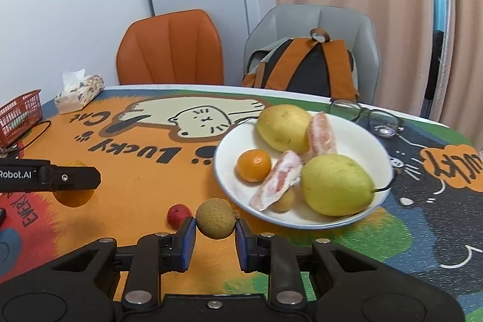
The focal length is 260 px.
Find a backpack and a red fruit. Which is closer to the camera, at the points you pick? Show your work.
Backpack: pixel (296, 65), depth: about 68.4 cm
Red fruit: pixel (177, 213), depth: about 25.9 cm
Comparison: 25.9 < 68.4
Answer: red fruit
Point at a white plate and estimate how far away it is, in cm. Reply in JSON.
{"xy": [355, 143], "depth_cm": 29.4}
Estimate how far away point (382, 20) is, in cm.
103.1
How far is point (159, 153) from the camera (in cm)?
38.5
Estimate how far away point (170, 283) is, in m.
0.216
